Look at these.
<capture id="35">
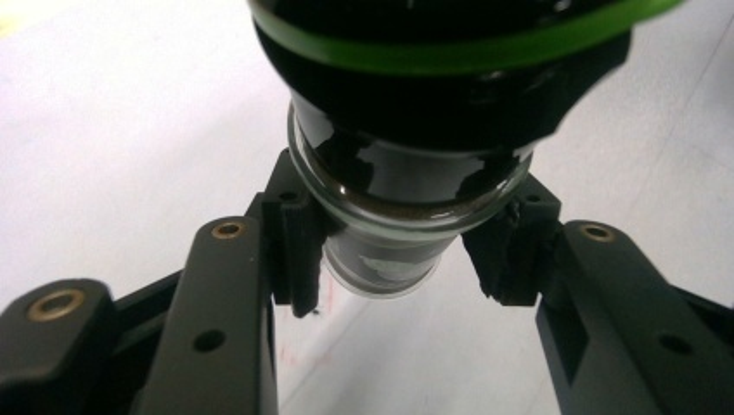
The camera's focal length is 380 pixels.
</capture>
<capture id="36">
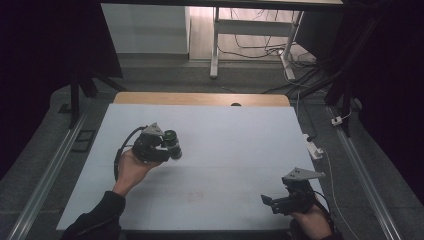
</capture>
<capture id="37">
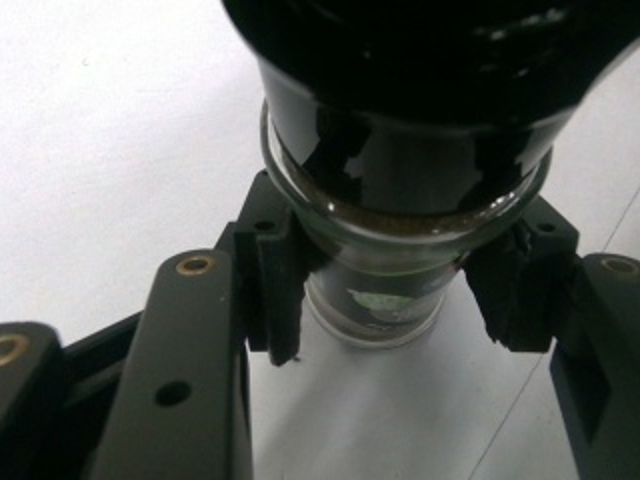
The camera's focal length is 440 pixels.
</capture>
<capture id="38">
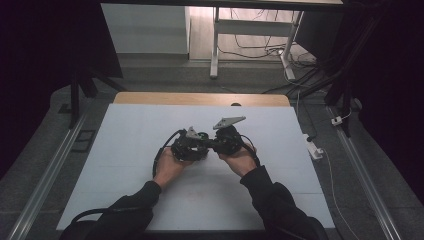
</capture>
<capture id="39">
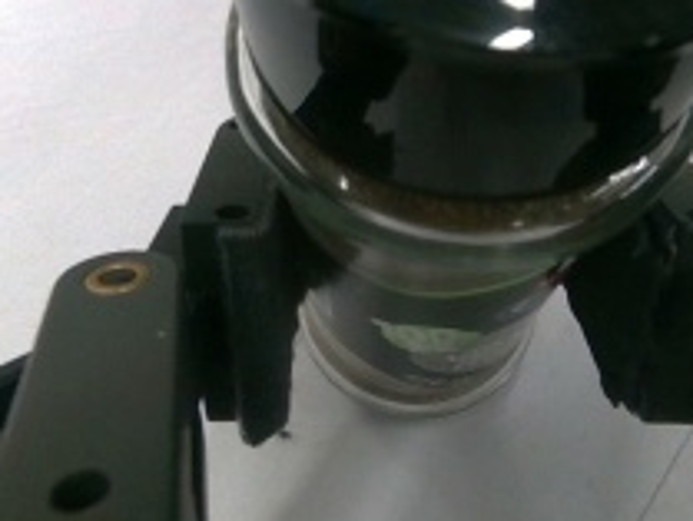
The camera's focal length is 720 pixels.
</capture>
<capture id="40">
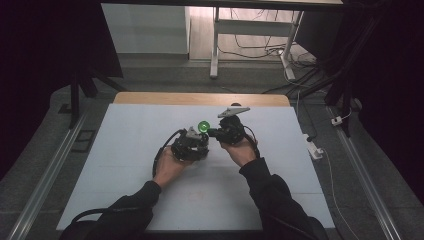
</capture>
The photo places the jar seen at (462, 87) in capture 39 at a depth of 3.5cm.
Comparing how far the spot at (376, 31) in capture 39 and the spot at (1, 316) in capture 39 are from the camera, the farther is the spot at (1, 316) in capture 39.
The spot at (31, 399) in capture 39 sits 4.3cm from the camera.
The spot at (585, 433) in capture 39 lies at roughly 12.4cm from the camera.
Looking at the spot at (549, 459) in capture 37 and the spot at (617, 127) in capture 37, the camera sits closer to the spot at (549, 459) in capture 37.
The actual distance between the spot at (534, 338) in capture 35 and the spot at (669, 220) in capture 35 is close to 12.8cm.
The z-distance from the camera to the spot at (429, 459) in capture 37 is 11.3cm.
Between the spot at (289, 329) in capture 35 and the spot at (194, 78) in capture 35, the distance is 17.6cm.
